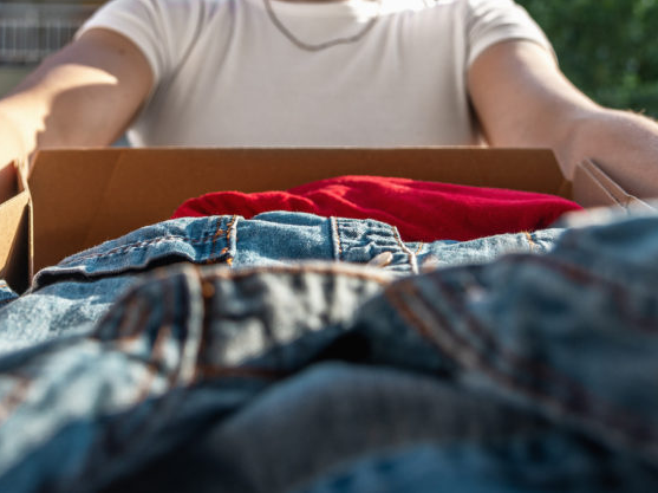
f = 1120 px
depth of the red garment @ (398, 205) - 766 millimetres
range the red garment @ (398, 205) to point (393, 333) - 288 millimetres
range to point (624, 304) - 429 millimetres
